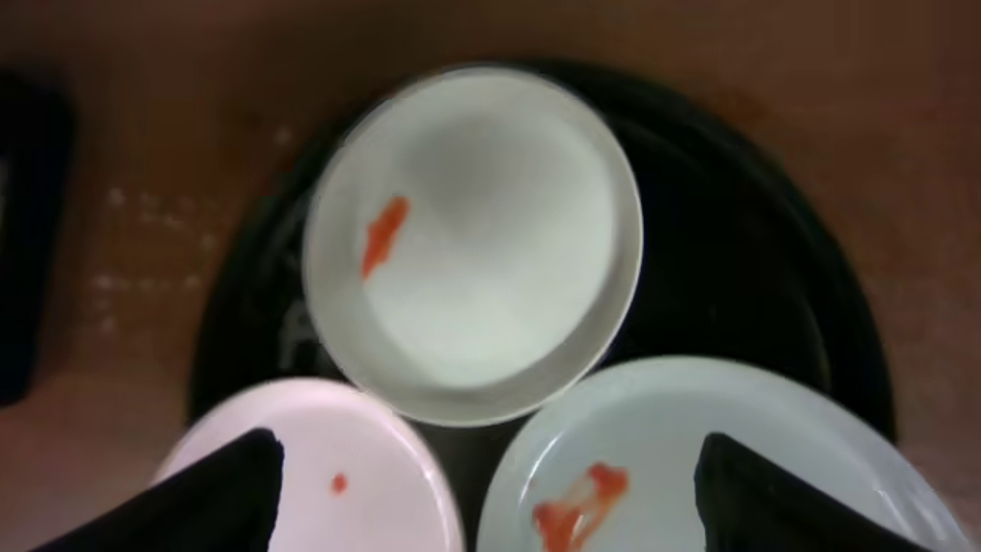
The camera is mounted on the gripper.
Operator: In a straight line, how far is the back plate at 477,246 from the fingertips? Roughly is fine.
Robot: 19 centimeters
